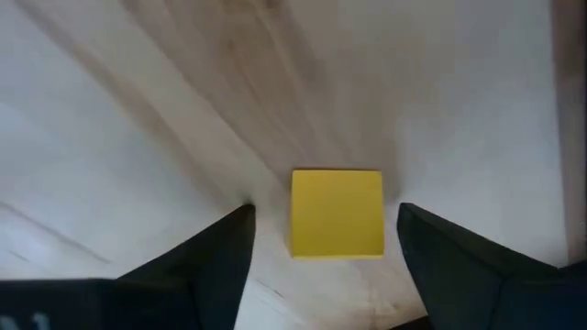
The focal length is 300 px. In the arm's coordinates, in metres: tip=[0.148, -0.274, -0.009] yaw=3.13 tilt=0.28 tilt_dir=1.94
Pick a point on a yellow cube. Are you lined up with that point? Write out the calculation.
Yellow cube: pixel (337, 213)
Going straight down, the gripper lands at: (324, 217)
Gap right in the image ≈ 0.002 m
Gap up in the image ≈ 0.009 m
Image right, in the arm's axes = (cos(yaw), sin(yaw)) = (cos(3.13), sin(3.13)) = (-1.000, 0.012)
Image up, in the arm's axes = (-sin(yaw), cos(yaw)) = (-0.012, -1.000)
Move = gap right · image right + gap up · image up = 0.002 · (-1.000, 0.012) + 0.009 · (-0.012, -1.000) = (-0.002, -0.009) m
New position = tip + move = (0.148, -0.274) + (-0.002, -0.009) = (0.146, -0.283) m
Length of the move = √((-0.002)² + (-0.009)²) = 0.009 m
Lined up (within 0.02 m)? 0.009 < 0.02, so yes
